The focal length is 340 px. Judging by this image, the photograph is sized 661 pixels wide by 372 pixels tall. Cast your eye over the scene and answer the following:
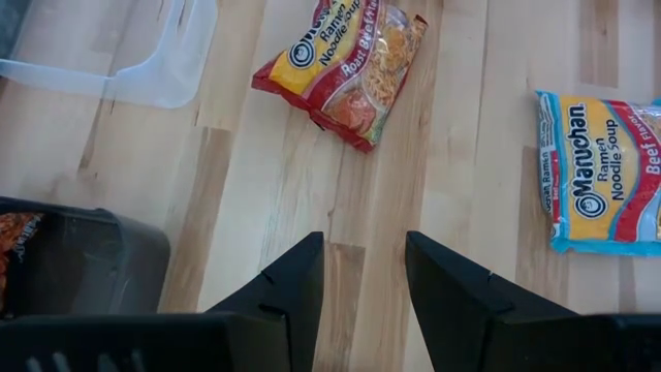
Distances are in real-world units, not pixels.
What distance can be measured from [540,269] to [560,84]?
0.18 meters

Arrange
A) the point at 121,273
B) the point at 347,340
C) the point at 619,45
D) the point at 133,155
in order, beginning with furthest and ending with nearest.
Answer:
the point at 619,45 → the point at 133,155 → the point at 347,340 → the point at 121,273

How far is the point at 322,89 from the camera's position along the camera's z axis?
27.2 cm

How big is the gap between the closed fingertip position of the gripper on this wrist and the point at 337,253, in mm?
180

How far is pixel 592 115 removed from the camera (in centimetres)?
28.2

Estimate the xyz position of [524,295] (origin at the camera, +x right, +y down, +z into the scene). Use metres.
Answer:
(0.037, 0.021, 0.065)

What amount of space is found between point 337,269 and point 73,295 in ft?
0.71

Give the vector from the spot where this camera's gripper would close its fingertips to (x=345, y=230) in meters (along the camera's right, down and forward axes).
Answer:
(0.001, 0.017, 0.180)

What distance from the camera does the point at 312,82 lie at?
0.27m

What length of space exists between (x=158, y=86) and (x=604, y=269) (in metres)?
0.43

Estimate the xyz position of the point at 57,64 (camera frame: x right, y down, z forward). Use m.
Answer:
(-0.261, -0.118, 0.313)

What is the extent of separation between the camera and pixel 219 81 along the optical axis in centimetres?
31.5

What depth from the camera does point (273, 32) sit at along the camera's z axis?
326mm

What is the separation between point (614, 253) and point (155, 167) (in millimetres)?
394

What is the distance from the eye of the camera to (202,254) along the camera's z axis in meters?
0.28

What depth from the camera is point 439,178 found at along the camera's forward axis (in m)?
0.30

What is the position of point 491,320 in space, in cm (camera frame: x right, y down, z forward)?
(2.8, 2.3, 5.9)

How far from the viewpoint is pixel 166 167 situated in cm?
29.8

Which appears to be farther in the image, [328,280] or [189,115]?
[189,115]

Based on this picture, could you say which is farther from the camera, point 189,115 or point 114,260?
point 189,115

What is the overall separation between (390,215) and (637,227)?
196 millimetres

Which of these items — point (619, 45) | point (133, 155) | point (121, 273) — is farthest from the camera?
point (619, 45)

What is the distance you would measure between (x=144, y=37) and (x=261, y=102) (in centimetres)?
13.5

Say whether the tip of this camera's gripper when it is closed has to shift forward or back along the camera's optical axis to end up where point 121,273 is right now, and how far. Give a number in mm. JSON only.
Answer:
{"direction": "forward", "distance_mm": 109}

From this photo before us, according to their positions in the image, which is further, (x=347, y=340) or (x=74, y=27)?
(x=74, y=27)

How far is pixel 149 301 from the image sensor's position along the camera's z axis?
0.856ft

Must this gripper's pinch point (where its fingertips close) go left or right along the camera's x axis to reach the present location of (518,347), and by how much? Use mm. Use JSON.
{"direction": "right", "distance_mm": 19}
